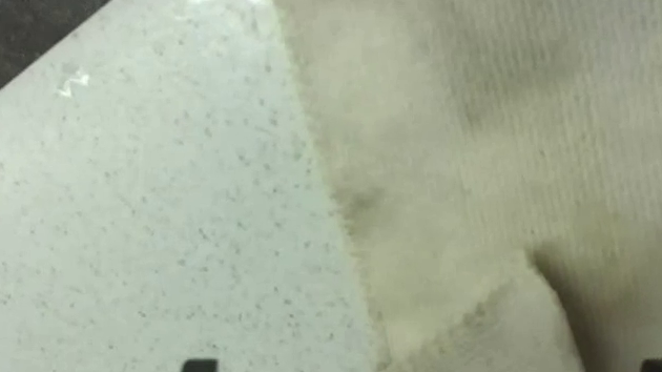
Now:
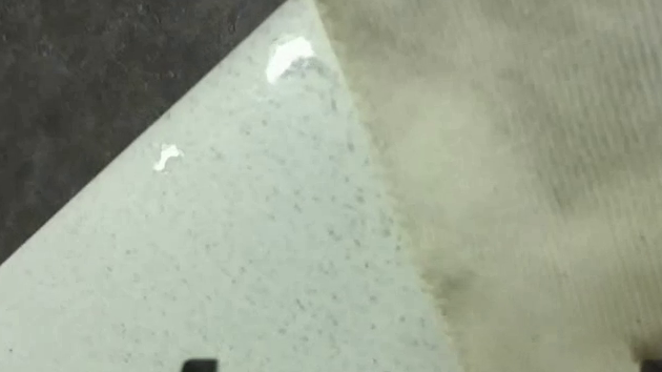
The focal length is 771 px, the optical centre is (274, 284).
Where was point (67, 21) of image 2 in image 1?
out of view
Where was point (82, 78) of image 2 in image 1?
out of view
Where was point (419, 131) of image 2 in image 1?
[341, 48]
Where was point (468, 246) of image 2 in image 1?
[379, 164]
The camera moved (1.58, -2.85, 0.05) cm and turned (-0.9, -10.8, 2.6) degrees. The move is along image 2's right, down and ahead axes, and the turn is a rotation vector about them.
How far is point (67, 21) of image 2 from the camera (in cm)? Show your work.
Match in image 1: out of view, so can't triangulate
Depth ≈ 172.1 cm
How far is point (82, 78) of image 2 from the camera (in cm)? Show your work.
Match in image 1: out of view, so can't triangulate
Depth ≈ 177.1 cm
